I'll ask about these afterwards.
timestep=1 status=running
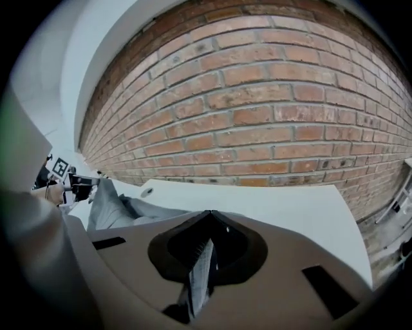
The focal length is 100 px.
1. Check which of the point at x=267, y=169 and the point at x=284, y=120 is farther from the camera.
The point at x=267, y=169.
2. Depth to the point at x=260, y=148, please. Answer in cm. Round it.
Roughly 28 centimeters.
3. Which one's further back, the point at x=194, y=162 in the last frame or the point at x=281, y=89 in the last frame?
The point at x=194, y=162 in the last frame.
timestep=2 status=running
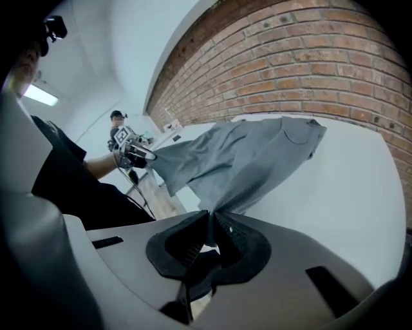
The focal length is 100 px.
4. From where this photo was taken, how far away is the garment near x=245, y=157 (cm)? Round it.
Roughly 28 centimeters.
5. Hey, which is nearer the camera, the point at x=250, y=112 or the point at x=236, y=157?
The point at x=236, y=157.
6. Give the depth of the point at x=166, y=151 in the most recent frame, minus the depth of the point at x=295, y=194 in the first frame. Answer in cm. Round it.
14 centimeters.
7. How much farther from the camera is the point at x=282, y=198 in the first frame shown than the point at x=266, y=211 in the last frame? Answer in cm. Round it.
5 centimeters.
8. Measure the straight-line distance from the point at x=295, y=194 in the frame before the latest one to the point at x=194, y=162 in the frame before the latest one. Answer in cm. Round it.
Roughly 36 centimeters.
